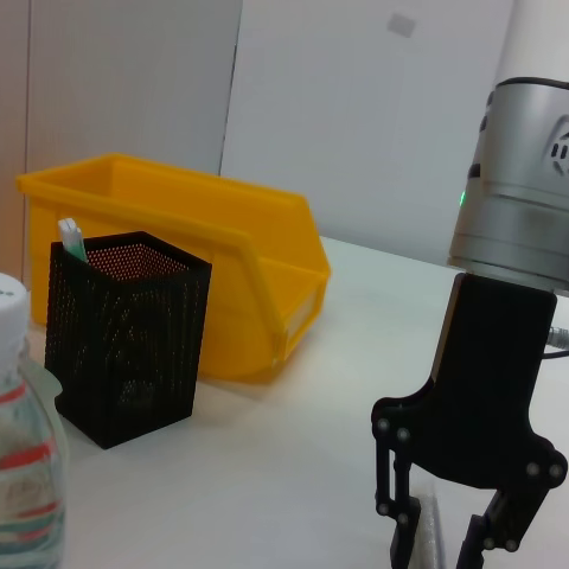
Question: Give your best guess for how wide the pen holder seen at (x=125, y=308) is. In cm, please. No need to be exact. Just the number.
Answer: 10

